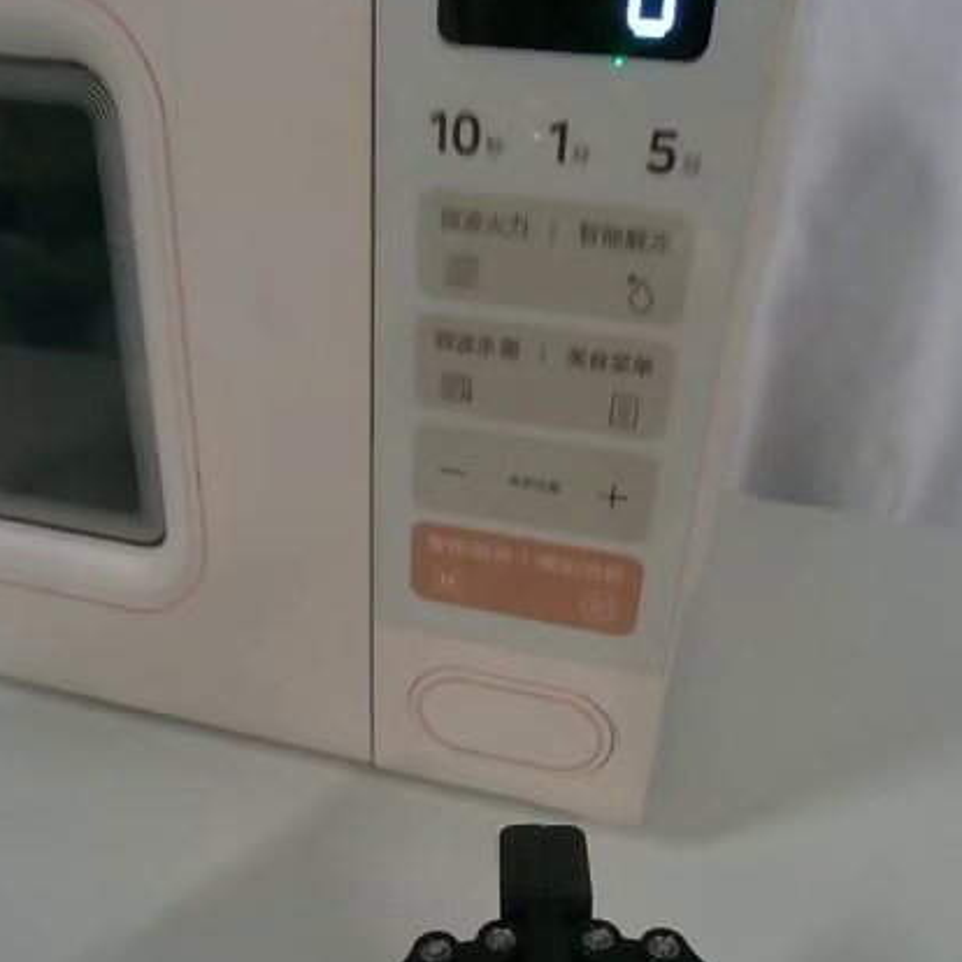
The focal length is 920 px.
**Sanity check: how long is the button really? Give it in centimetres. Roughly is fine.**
Approx. 6 cm.

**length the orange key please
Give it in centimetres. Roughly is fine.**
Approx. 6 cm.

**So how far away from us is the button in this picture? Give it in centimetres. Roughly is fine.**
Approx. 25 cm.

